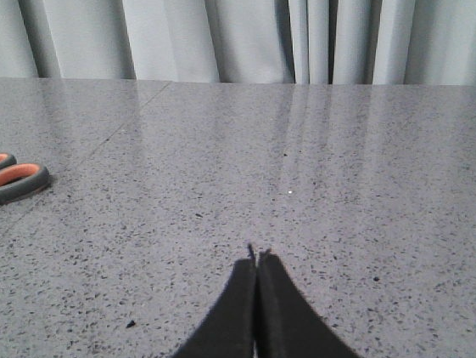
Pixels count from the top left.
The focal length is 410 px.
Along the approach direction, how far must the gripper still advance to reach the scissors at column 12, row 181? Answer in inches. Roughly is fine. Tell me briefly. -> Estimated 9 inches.
What lateral offset separates the scissors at column 12, row 181 from the gripper's fingertips? Answer in inches. Roughly is fine. Tell me briefly. -> It's 8 inches to the left.
